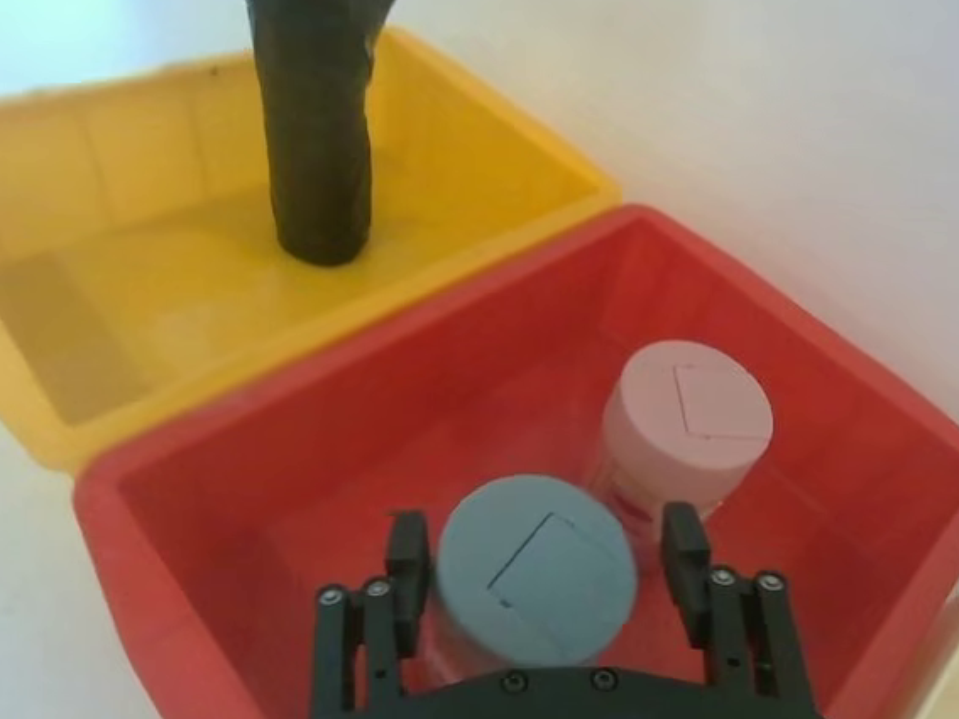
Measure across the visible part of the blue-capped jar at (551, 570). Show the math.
True span ≈ 4.7 cm
Edges: (435, 570), (636, 570)
Apparent span = 636 - 435 = 201 px
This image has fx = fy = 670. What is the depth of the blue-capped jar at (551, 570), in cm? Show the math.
Distance = focal length · true span / apparent span = 670 · 4.7 / 201 = 15.7 cm
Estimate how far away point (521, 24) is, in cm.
39.6
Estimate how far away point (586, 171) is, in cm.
31.1
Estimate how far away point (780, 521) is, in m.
0.288
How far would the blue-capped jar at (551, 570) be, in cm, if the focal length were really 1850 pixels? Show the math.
Distance = focal length · true span / apparent span = 1850 · 4.7 / 201 = 43.3 cm
